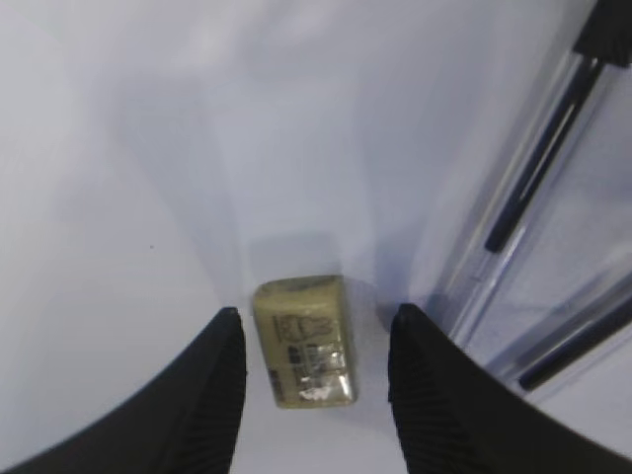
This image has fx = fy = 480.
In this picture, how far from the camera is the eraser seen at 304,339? Roughly 11.9 centimeters.
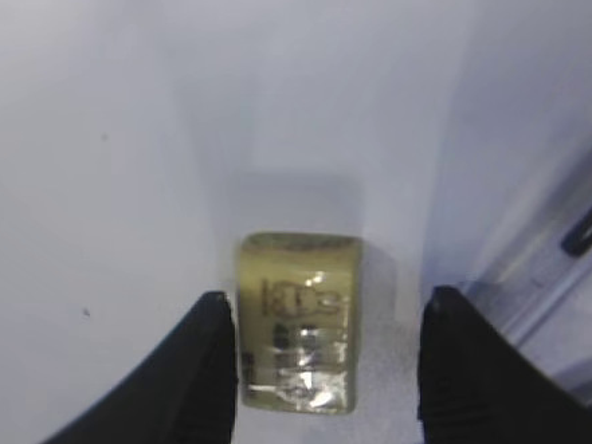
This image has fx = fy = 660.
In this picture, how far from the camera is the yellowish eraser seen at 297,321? Roughly 12.0 centimeters.
